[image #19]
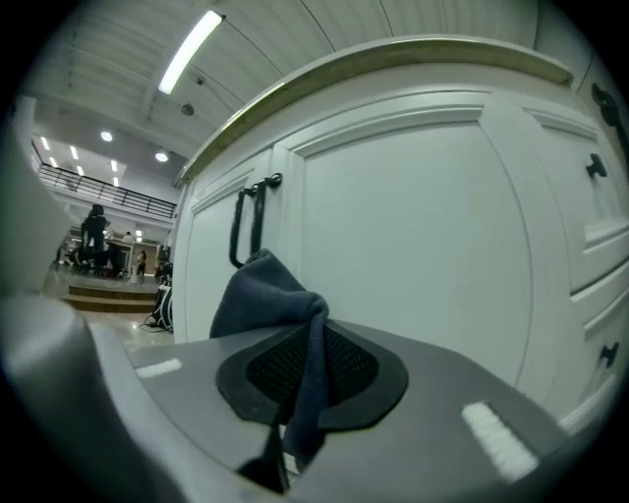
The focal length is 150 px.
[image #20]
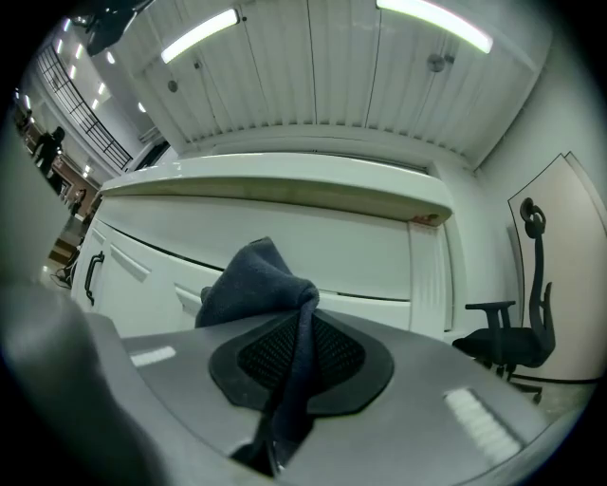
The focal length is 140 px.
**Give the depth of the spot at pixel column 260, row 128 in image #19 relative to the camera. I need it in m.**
0.206 meters from the camera.

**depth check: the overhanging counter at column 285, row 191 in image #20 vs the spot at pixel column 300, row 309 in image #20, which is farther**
The overhanging counter at column 285, row 191 in image #20 is the farther one.

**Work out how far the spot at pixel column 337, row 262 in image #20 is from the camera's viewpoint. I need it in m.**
0.133 meters from the camera.

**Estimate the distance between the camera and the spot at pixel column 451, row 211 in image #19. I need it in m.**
0.080 meters from the camera.

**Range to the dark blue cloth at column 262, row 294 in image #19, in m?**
Estimated at 0.105 meters.

